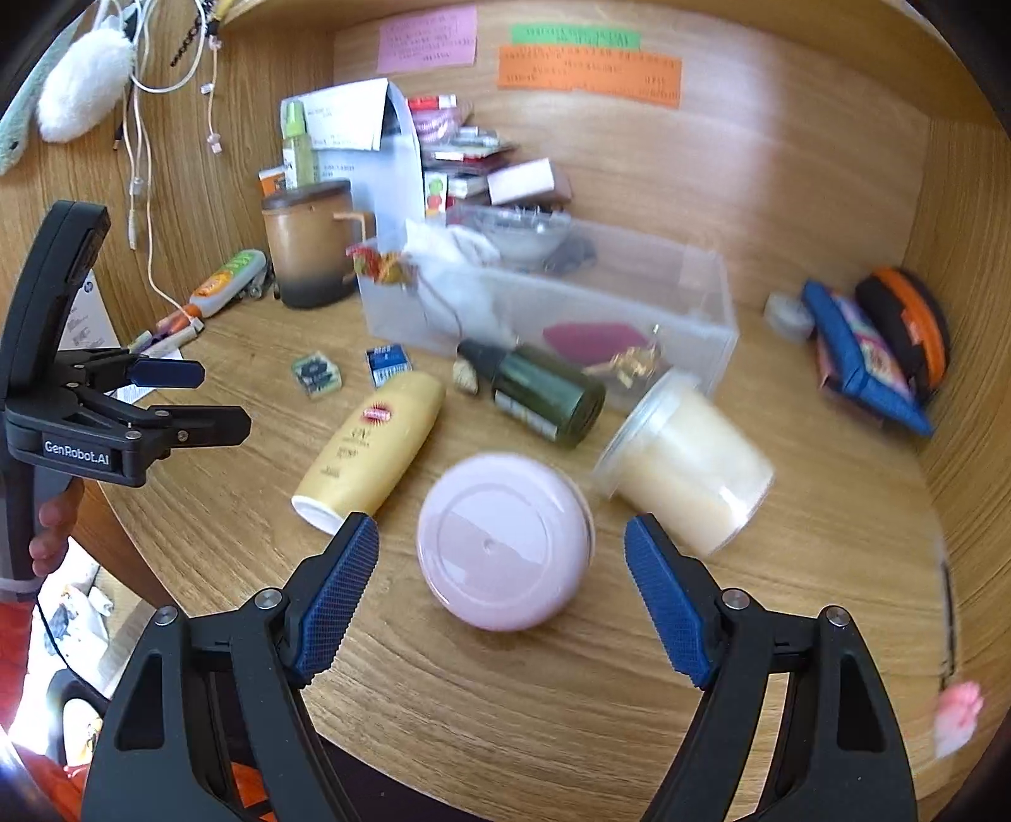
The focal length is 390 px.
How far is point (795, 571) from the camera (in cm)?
15.1
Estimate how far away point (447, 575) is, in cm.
12.2
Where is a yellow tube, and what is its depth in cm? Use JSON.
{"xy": [373, 443], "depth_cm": 17.7}
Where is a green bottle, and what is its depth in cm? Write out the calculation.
Pixel: (544, 392)
Opposite edges: (510, 413), (543, 352)
Span in pixels = √((543 - 510)² + (413 - 352)²) = 69 px
Physical span ≈ 3.9 cm
Depth = focal length × physical span / span in pixels = 390 × 3.9 / 69 = 22.0 cm
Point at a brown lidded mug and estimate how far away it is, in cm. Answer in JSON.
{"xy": [310, 241], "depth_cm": 28.9}
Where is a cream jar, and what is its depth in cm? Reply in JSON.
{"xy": [689, 481], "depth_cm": 14.0}
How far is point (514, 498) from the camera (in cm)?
12.0
